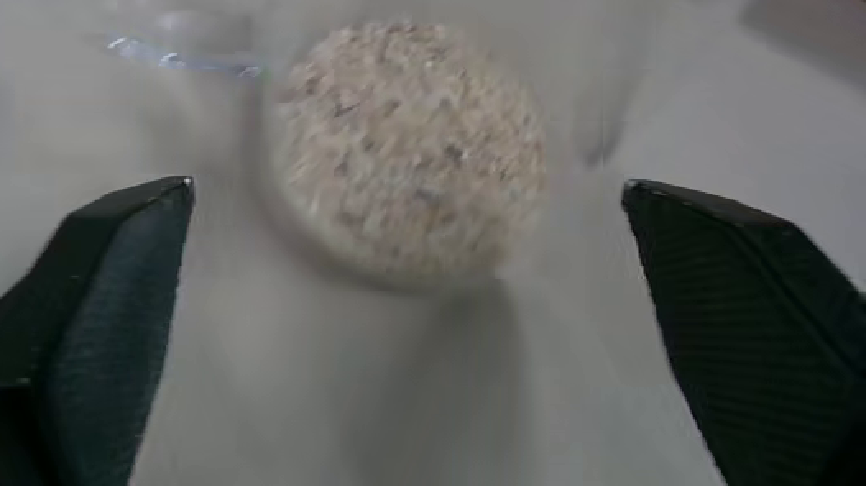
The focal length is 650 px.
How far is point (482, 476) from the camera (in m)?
0.100
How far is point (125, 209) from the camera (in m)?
0.078
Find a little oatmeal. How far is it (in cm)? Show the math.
Pixel: (409, 150)
Endpoints: (299, 62), (513, 242)
Size in the image = sqrt((513 - 299)^2 + (242 - 62)^2) = 280 px
Real size ≈ 5.8 cm
Distance = focal length * real size / size in the image = 650 * 5.8 / 280 = 13.5 cm
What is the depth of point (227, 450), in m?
0.095
